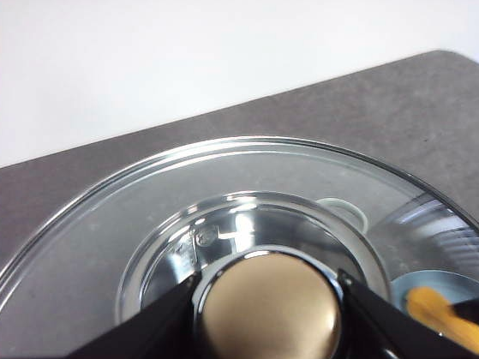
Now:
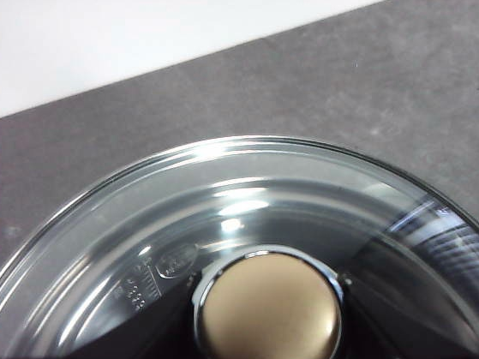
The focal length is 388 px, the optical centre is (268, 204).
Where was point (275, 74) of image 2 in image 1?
[276, 124]
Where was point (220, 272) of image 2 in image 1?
moved
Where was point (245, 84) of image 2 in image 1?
[254, 130]
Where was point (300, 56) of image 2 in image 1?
[296, 111]
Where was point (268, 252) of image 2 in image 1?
moved
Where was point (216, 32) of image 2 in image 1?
[234, 91]
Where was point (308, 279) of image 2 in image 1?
moved
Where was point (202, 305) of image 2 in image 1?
moved
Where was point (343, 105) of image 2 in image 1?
hidden
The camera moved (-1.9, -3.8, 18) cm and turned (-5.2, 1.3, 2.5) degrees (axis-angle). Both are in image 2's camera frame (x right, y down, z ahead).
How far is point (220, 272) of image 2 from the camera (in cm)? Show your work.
In image 1: it moved, so can't triangulate
Depth by eye ≈ 10.7 cm
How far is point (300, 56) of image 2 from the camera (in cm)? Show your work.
In image 1: (296, 111)
Lens distortion: small
With the camera's turn undone = (296, 111) rotated by (5.2, -1.3, -2.5) degrees = (283, 72)
Parallax in x = 283 - 300 = -17 px
Pixels from centre = 283 - 268 = 15 px
Depth = (focal length * move right - pixels from centre * move ahead) / parallax = (388 * (-1.9) - 15 * 18) / (-17) = (-737.2 - 270) / (-17) = -1007.2 / (-17) = 59.2 cm
